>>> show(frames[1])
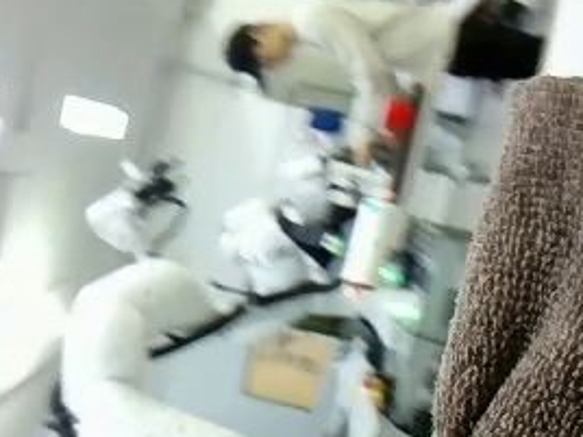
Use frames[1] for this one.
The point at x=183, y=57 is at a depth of 6.01 meters.
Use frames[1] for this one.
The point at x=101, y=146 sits 4.89 meters from the camera.
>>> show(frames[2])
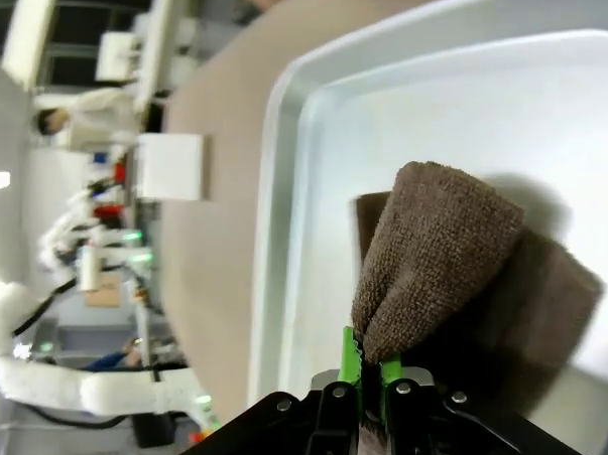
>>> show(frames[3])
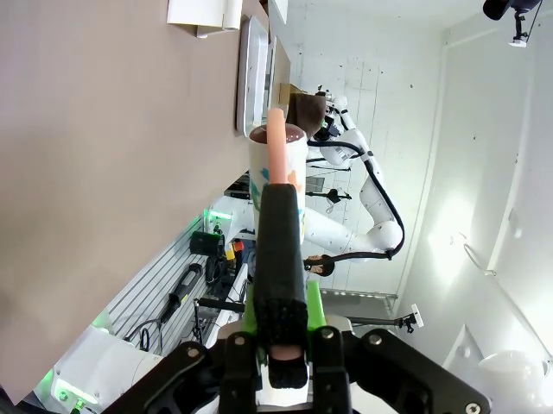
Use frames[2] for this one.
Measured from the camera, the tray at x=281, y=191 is 0.31 meters away.
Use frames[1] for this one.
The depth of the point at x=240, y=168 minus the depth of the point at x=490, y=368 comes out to 5.92 meters.
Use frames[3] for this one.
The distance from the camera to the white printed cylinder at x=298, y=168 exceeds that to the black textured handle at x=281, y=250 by 0.09 meters.
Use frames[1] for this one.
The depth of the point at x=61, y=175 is 4.28 meters.
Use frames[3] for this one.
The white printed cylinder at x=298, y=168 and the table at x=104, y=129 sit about 0.22 meters from each other.
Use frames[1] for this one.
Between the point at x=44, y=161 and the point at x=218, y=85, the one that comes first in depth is the point at x=44, y=161.
